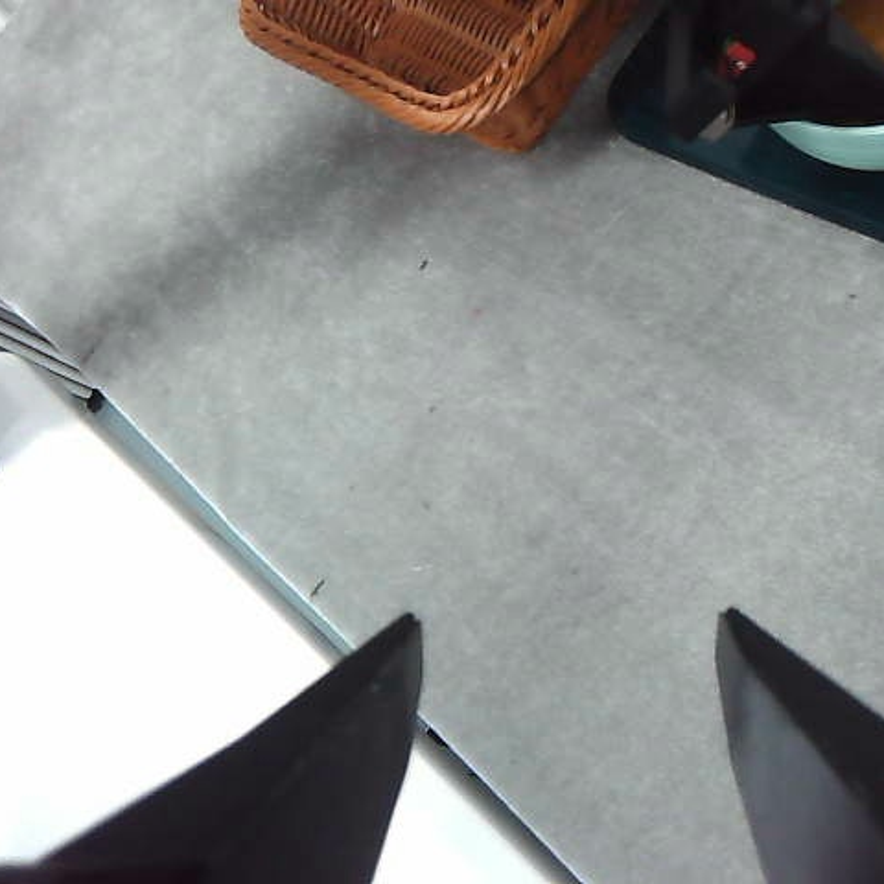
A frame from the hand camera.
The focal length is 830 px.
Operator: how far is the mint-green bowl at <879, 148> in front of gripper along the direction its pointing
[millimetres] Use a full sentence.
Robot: Along where the gripper points, the separation between its tips and the mint-green bowl at <879, 148> is 197 mm.
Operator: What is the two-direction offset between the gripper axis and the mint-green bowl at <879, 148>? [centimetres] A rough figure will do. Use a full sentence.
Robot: Aligning the claw with the mint-green bowl at <879, 148> in gripper coordinates takes 11 cm to the right and 6 cm up.
